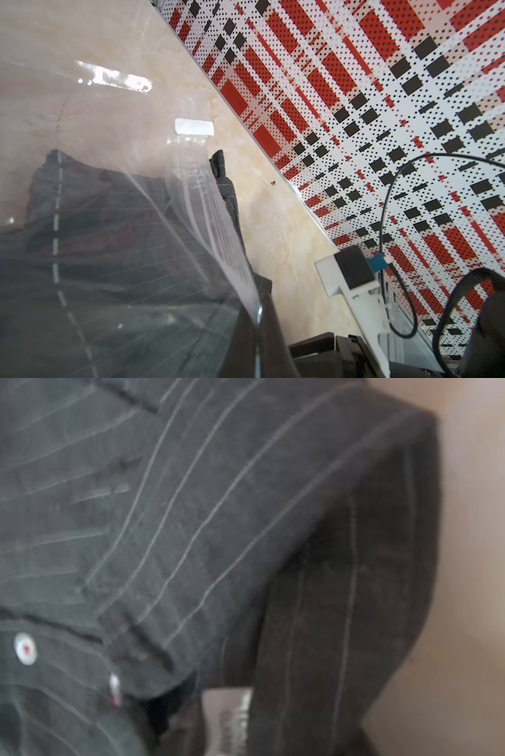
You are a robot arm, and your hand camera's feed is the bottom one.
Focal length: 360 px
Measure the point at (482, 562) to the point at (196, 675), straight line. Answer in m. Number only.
0.074

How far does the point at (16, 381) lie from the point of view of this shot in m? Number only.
0.144

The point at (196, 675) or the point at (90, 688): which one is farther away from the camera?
point at (90, 688)

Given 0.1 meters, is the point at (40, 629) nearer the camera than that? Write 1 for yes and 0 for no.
0

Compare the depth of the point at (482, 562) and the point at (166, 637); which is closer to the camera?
point at (482, 562)

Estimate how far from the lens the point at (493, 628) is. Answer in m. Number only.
0.080

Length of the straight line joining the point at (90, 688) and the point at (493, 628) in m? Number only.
0.130

